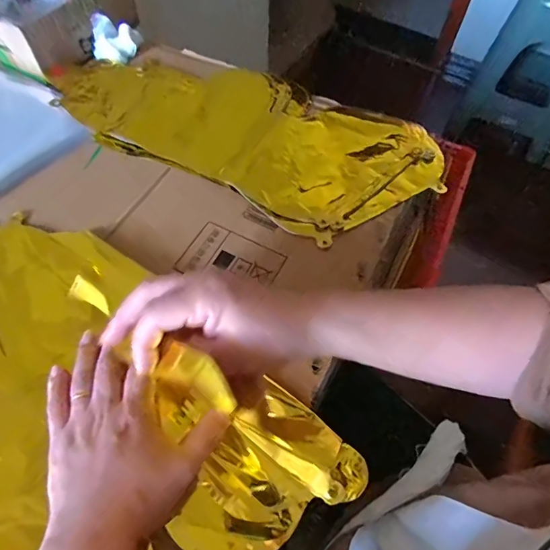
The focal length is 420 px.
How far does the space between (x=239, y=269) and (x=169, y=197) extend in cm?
11.9

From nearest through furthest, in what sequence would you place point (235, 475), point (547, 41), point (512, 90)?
1. point (235, 475)
2. point (547, 41)
3. point (512, 90)

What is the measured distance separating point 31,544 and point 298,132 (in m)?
0.451

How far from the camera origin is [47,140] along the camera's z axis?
501 mm

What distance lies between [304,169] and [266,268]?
0.140 m

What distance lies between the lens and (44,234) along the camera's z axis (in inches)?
15.78

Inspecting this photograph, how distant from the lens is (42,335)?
35.6 centimetres

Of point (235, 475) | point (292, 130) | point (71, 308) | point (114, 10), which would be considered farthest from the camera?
point (114, 10)

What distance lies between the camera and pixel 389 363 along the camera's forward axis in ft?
0.967

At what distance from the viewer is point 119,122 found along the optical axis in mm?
478

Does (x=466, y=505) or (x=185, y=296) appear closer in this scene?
(x=185, y=296)

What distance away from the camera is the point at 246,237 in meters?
0.417

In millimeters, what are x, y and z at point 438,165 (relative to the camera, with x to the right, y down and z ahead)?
(186, -126, 478)

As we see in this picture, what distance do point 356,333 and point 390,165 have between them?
0.877 ft

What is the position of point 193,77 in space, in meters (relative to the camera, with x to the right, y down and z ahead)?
(-0.106, -0.259, 0.549)

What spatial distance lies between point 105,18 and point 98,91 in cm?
11.6

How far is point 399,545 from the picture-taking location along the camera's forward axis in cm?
32.2

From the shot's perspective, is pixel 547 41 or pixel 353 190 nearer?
pixel 353 190

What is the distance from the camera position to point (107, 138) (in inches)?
18.83

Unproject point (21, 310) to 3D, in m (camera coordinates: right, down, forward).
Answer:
(-0.223, 0.031, 0.368)

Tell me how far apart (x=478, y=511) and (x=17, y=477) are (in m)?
0.328

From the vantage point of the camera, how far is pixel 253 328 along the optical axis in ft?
0.827

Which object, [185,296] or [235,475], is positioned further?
[235,475]
